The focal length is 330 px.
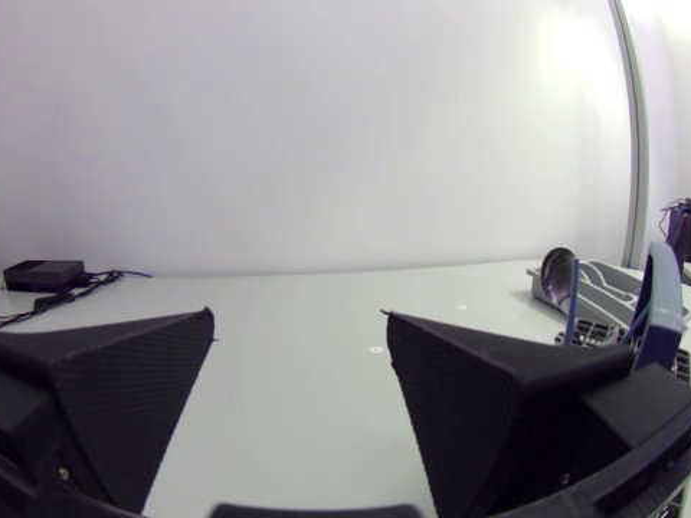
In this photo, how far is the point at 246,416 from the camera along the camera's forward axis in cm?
31.6

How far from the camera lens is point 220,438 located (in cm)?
27.7

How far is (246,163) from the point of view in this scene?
72.4cm

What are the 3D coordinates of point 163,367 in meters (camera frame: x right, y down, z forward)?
(-0.044, 0.028, 0.068)

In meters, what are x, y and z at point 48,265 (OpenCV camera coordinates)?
(-0.756, 0.035, 0.579)

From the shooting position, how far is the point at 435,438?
7.1 cm

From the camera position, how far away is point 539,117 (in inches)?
33.13

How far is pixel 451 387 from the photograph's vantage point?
65 millimetres

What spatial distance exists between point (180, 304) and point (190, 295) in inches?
2.10

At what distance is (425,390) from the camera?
0.08 metres

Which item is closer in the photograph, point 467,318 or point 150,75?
point 467,318

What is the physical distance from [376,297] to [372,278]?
0.12 m

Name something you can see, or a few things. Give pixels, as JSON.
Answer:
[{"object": "basket", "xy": [639, 325]}]

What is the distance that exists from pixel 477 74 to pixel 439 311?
0.67 m

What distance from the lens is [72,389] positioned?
37 mm

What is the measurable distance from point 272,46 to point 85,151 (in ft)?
1.85

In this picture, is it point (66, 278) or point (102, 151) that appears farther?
point (102, 151)

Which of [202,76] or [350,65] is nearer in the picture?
[202,76]
